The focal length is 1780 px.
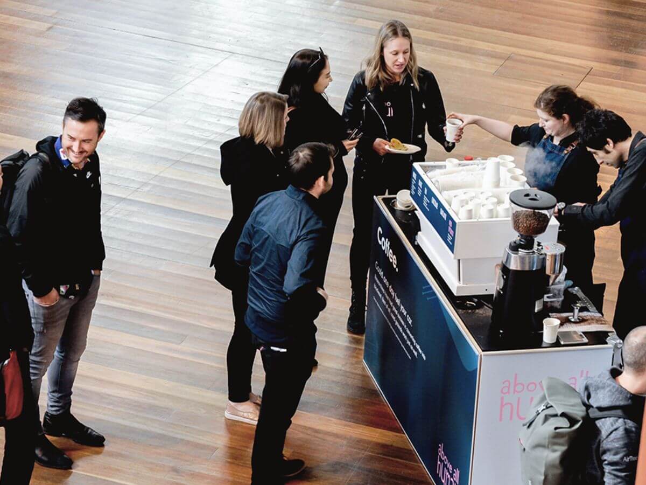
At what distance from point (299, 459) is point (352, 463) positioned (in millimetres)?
272

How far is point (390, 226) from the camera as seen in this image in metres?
8.69

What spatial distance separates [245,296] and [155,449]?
856 mm

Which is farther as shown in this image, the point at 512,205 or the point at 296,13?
the point at 296,13

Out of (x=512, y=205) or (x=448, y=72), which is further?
(x=448, y=72)

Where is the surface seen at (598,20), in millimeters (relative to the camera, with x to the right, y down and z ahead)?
(3134, -2521, 20219)

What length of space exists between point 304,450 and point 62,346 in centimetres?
135

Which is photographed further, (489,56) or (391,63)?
(489,56)

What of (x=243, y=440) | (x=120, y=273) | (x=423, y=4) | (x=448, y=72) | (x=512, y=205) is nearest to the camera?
(x=512, y=205)

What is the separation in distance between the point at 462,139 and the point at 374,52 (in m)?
5.29

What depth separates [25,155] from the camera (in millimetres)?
7142

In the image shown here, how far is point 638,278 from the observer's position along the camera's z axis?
320 inches

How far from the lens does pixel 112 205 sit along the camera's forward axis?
40.1 feet

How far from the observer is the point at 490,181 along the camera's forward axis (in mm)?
7711

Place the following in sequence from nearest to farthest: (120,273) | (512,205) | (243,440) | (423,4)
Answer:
(512,205) < (243,440) < (120,273) < (423,4)

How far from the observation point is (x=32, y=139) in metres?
13.5

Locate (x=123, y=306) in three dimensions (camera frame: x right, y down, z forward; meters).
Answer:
(-1.15, 0.37, 10.24)

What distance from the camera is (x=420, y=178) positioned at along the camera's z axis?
7.98 m

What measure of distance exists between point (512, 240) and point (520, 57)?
11.0 metres

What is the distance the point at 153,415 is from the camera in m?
8.70

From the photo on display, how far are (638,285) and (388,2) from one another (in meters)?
12.3

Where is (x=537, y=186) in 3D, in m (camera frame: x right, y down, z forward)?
(1.05, -0.27, 8.71)

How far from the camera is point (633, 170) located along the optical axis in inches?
308
